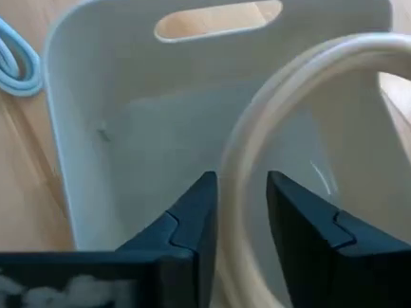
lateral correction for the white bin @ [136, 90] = left
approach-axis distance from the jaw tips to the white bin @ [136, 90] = 2.1 inches
